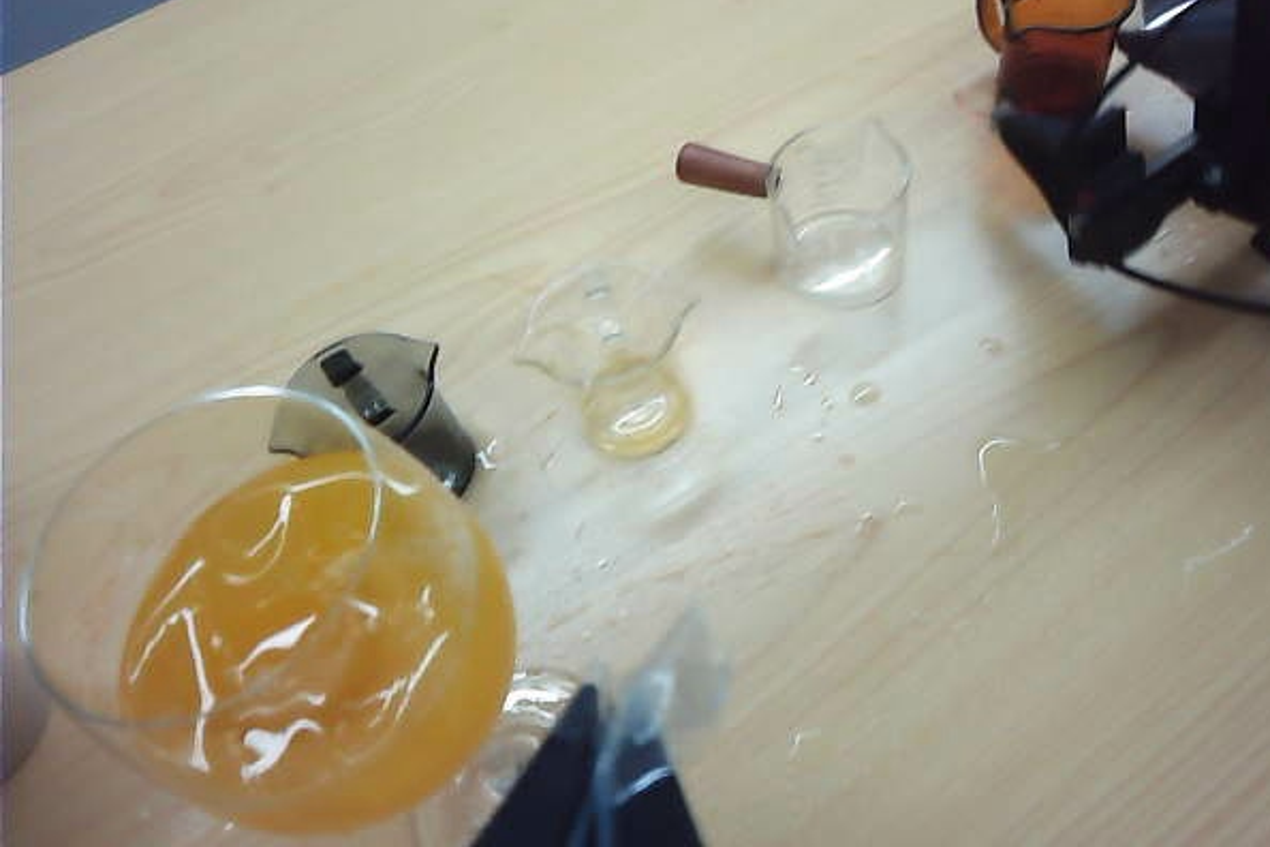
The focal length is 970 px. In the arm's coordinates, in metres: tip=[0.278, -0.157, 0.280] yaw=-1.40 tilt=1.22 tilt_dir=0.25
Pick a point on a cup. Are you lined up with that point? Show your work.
Cup: at (1052, 13)
Where the gripper would land, going straight down: below the picture
Offset right in the picture ≈ 0.133 m
Offset up in the picture ≈ 0.379 m
Picture right, in the arm's axes = (cos(yaw), sin(yaw)) = (cos(-1.40), sin(-1.40)) = (0.170, -0.985)
Picture up, in the arm's axes = (-sin(yaw), cos(yaw)) = (0.985, 0.170)
Move = offset right × picture right + offset up × picture up = 0.133 × (0.170, -0.985) + 0.379 × (0.985, 0.170) = (0.396, -0.067) m
Goal = tip + move = (0.278, -0.157) + (0.396, -0.067) = (0.674, -0.224) m
Distance to move = √(0.396² + (-0.067)²) = 0.402 m
Lined up (within 0.02 m)? 0.402 ≥ 0.02, so no
